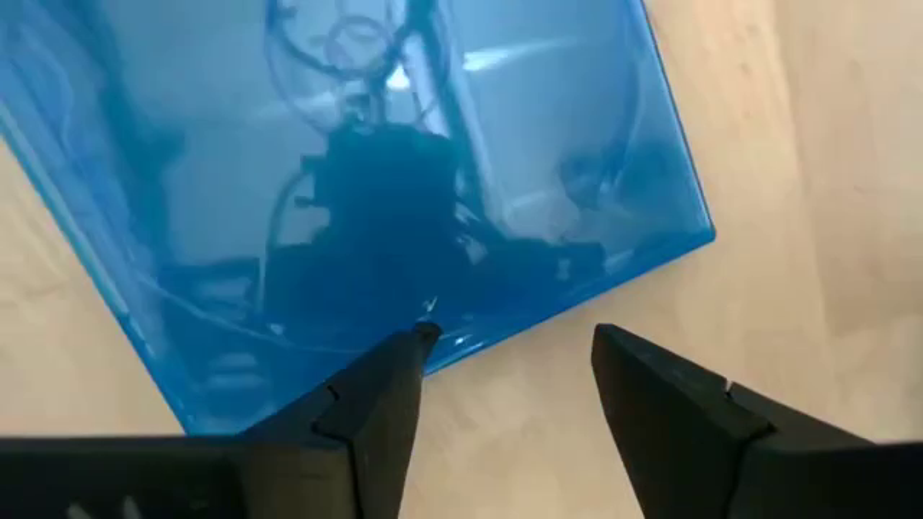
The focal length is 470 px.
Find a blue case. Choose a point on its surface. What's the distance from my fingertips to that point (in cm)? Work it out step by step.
Where the fingertips would meet: at (508, 341), depth ≈ 10.9 cm
Blue case: at (332, 170), depth ≈ 10.8 cm
Ahead = object depth - fingertip depth = 10.8 - 10.9 = -0.1 cm
Right of the fingertips ≈ -4.1 cm
Down from the fingertips ≈ -4.0 cm
Distance = √(ahead² + right² + down²) = √((-0.1)² + (-4.1)² + (-4.0)²) = 5.7 cm
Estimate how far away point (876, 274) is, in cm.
13.9
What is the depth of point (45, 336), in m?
0.104
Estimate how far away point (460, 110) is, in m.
0.111
